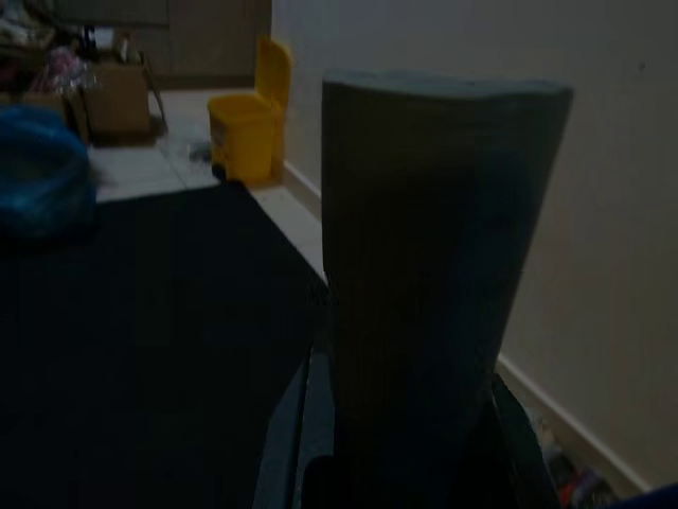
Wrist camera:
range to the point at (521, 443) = 6.6 centimeters.
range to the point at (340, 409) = 6.9 centimeters.
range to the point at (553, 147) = 6.1 centimeters.
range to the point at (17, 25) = 111.5 centimeters.
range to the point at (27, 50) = 106.3 centimeters.
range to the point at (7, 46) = 102.3 centimeters.
